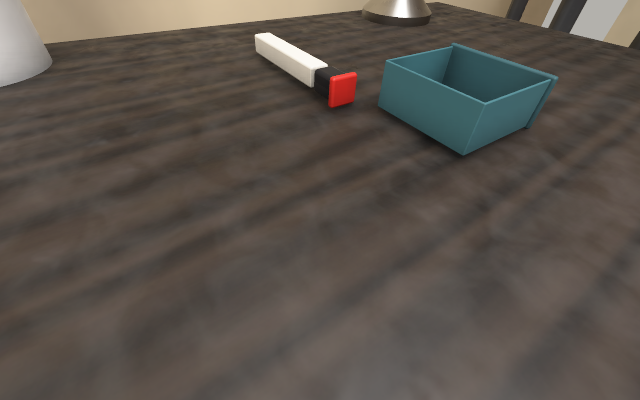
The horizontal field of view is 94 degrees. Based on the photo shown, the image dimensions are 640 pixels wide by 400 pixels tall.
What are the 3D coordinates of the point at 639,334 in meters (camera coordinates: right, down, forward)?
(0.201, 0.085, 0.190)

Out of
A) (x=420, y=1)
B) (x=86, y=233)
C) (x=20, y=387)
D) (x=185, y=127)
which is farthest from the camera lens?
(x=420, y=1)

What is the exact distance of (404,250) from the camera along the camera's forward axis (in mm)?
231

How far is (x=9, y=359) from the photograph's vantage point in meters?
0.16

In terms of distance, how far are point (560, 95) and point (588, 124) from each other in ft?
0.31

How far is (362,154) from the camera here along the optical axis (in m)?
0.33

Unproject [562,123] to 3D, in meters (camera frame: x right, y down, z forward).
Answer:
(0.321, -0.101, 0.398)

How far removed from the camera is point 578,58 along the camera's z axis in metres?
0.61

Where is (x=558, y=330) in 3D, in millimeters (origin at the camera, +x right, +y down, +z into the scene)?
(150, 82, 189)

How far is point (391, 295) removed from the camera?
20.2cm

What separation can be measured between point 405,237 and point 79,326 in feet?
0.74

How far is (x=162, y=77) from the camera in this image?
454 mm

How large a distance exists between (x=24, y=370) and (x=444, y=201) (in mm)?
308

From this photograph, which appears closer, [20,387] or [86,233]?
[20,387]

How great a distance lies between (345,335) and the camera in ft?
0.59

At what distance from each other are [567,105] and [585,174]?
188mm

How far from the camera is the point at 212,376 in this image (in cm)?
16.2

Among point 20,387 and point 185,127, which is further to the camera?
point 185,127

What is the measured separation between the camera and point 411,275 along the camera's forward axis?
8.45 inches

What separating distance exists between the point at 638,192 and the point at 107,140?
1.791ft

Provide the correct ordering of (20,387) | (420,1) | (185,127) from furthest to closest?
(420,1)
(185,127)
(20,387)

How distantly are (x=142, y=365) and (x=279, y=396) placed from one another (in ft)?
0.25

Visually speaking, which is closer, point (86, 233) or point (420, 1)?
point (86, 233)
